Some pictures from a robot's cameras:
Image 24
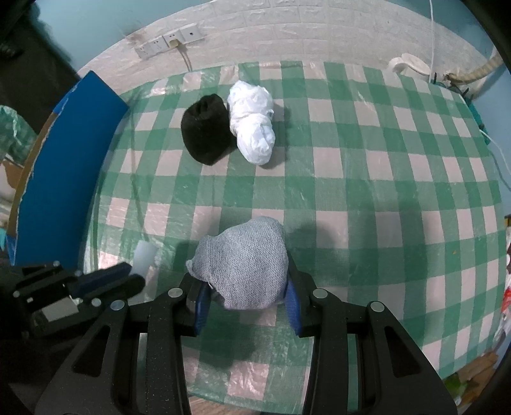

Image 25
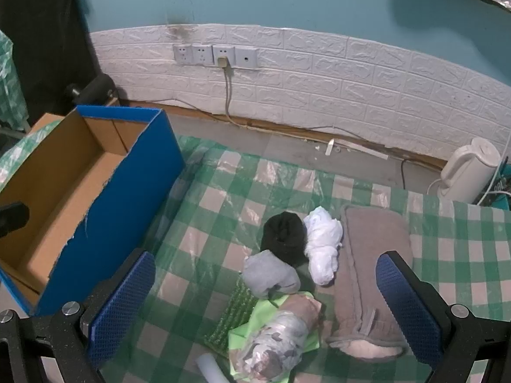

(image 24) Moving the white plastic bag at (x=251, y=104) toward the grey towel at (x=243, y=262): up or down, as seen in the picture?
down
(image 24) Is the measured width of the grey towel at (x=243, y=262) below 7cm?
yes
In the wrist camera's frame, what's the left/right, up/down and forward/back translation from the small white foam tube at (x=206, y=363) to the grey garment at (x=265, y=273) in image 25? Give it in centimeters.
6.2cm to the right / 9.8cm up / 3.6cm forward
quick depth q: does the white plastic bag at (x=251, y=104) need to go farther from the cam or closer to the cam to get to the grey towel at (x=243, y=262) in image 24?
closer
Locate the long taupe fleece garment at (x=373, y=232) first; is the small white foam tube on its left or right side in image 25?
left
